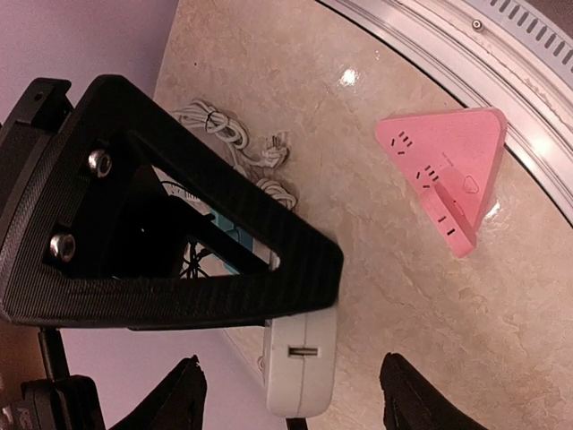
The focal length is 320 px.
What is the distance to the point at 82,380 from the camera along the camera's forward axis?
0.087 metres

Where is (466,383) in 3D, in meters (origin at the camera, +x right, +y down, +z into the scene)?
(0.239, 0.225, 0.336)

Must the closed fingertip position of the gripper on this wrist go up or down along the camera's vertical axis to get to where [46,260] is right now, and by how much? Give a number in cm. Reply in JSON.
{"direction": "up", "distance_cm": 4.1}

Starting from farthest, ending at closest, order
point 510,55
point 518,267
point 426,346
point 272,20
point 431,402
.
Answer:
point 272,20 → point 426,346 → point 518,267 → point 510,55 → point 431,402

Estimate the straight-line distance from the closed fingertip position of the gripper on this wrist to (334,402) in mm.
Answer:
548

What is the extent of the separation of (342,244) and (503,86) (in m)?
0.281

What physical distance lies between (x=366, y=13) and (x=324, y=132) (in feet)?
0.521

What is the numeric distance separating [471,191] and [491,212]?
0.179 ft

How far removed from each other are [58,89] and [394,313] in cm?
41.9

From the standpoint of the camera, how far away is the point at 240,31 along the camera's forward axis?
1.448 feet

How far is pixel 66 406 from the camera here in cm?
7.4

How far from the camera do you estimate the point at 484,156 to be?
0.232m

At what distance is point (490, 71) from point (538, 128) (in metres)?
0.071

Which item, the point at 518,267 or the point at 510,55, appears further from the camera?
the point at 518,267

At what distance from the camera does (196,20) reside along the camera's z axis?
1.667 feet

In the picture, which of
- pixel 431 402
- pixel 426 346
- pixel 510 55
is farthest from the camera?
pixel 426 346

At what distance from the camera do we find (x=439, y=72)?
273 millimetres

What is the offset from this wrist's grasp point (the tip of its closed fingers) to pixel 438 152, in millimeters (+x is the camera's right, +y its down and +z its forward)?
(138, -109, 172)

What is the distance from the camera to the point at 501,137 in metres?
0.221

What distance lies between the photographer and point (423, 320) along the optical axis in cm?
36.4

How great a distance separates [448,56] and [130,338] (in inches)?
31.85

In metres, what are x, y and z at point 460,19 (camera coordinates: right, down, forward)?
(0.170, -0.193, 0.237)

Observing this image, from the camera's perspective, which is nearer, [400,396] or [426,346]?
[400,396]

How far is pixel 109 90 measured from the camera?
66mm

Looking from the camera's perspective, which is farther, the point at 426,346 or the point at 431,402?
the point at 426,346

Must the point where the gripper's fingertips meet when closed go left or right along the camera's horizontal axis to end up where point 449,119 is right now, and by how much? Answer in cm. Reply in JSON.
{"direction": "right", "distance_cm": 14.1}

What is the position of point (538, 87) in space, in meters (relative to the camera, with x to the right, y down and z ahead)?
(0.230, -0.117, 0.209)
